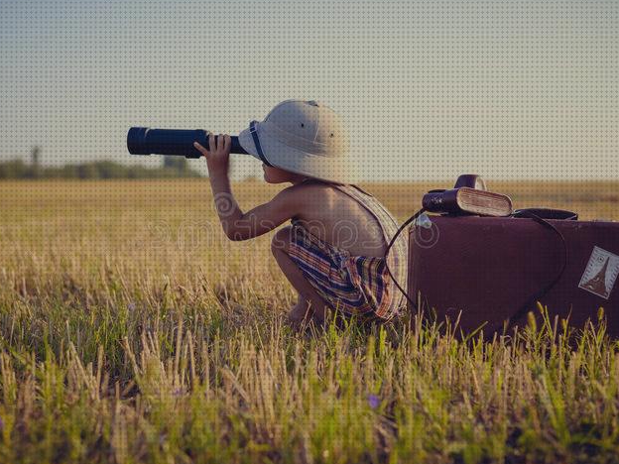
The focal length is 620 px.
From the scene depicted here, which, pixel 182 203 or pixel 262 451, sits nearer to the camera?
pixel 262 451

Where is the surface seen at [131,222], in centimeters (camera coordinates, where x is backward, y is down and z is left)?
(-1130, -17, 329)

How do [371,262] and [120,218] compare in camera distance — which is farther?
[120,218]

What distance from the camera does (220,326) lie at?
3.55m

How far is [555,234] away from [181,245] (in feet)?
12.3

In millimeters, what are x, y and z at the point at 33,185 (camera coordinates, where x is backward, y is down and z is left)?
(-34182, -2599, 15571)

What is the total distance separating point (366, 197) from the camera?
3425 mm

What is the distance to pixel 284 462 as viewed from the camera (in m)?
2.04

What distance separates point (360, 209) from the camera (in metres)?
3.26

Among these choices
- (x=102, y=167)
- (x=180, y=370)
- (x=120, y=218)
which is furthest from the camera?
(x=102, y=167)

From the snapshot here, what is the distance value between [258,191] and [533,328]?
19.2m

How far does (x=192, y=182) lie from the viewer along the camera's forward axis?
1326 inches

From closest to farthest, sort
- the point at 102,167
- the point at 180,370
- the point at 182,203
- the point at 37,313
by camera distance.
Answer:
the point at 180,370 < the point at 37,313 < the point at 182,203 < the point at 102,167

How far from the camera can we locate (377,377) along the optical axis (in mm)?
2715

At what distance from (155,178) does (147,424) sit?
36414mm

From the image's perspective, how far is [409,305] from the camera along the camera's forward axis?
3.29m

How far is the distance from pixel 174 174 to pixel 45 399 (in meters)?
30.3

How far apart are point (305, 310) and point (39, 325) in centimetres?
154

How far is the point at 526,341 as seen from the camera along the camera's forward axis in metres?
3.26

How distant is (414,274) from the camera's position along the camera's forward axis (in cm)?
325

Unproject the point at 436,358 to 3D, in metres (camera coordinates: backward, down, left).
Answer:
(-2.90, 0.59, -0.59)

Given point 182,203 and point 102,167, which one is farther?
point 102,167

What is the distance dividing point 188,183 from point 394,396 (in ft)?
103
